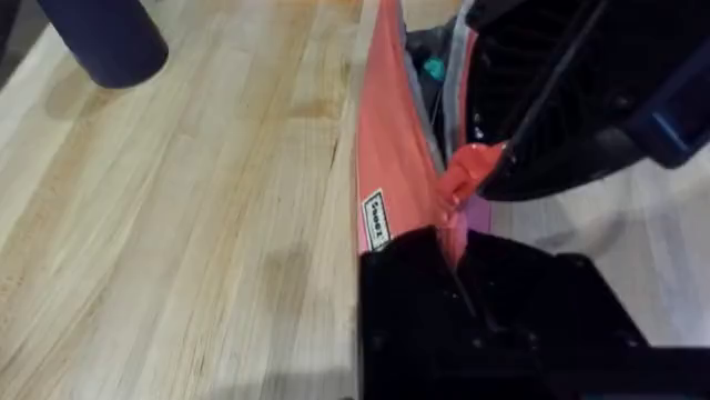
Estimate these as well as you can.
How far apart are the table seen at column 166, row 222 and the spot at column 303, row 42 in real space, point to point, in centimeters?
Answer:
20.7 cm
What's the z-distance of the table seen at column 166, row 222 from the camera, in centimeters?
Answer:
29.9 cm
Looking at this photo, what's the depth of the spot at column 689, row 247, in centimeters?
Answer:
27.4 cm
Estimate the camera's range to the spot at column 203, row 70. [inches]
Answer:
14.6 in
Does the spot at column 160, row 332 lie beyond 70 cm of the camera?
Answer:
no
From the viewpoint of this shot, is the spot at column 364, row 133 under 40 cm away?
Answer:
yes
